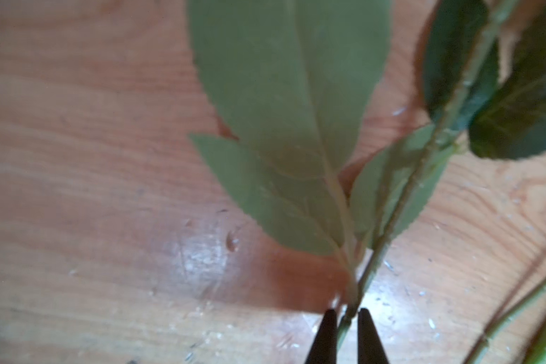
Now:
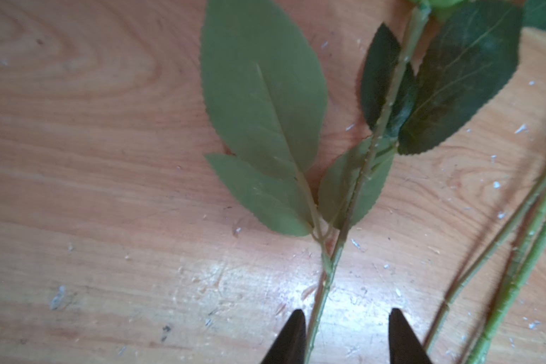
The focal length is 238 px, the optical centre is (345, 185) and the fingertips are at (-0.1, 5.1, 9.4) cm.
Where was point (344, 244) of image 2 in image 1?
[377, 267]
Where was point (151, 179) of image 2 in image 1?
[108, 164]
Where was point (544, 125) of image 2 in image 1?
out of view
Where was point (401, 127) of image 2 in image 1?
[473, 118]
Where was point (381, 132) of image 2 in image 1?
[448, 123]
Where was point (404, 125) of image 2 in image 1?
[481, 116]
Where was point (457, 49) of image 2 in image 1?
out of view
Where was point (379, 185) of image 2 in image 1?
[427, 193]
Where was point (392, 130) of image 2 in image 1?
[456, 122]
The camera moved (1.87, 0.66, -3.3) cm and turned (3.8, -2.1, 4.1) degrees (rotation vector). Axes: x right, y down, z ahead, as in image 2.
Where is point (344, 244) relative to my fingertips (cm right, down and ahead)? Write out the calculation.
In image 1: (377, 267)
Lens distortion: small
With the camera's turn undone = (377, 267) rotated by (-3.8, 2.1, -4.1) degrees = (393, 283)
Parallax in x = 393 - 344 = 49 px
Pixels from centre = 393 - 345 = 48 px
Depth = (focal length * move right - pixels from centre * move ahead) / parallax = (238 * 1.87 - 48 * (-3.3)) / 49 = (445.06 - (-158.4)) / 49 = 603.46 / 49 = 12.3 cm
Right of the camera ≈ 0.0 cm
Down from the camera ≈ 2.9 cm
From the fingertips = (right, down, depth) - fingertips = (0.0, 2.9, 12.3) - (-0.1, 5.1, 9.4) = (0.1, -2.2, 2.9) cm
Between the fingers? no
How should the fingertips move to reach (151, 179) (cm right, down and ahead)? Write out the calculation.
In image 1: (108, 164)
Lens distortion: small
With the camera's turn undone = (108, 164) rotated by (-3.8, 2.1, -4.1) degrees = (125, 196)
Parallax in x = 125 - 151 = -26 px
Pixels from centre = 125 - 345 = -220 px
Depth = (focal length * move right - pixels from centre * move ahead) / parallax = (238 * 1.87 - (-220) * (-3.3)) / (-26) = (445.06 - 726) / (-26) = -280.94 / (-26) = 10.8 cm
Right of the camera = (x - centre x) * depth / focal length = (151 - 345) * 10.8 / 238 = -8.8 cm
Down from the camera = (y - centre y) * depth / focal length = (179 - 185) * 10.8 / 238 = -0.3 cm
From the fingertips = (right, down, depth) - fingertips = (-8.8, -0.3, 10.8) - (-0.1, 5.1, 9.4) = (-8.7, -5.4, 1.4) cm
Between the fingers? no
